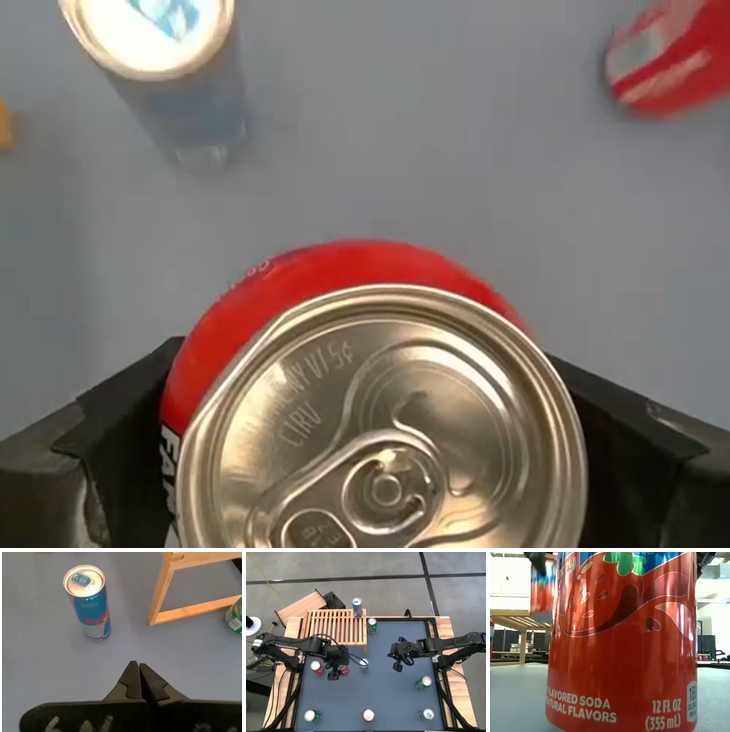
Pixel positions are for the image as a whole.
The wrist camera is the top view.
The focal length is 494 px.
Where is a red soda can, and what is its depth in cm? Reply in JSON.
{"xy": [382, 426], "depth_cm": 7.2}
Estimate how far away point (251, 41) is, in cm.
29.7
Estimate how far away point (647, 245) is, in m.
0.31
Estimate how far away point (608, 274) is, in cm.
30.8
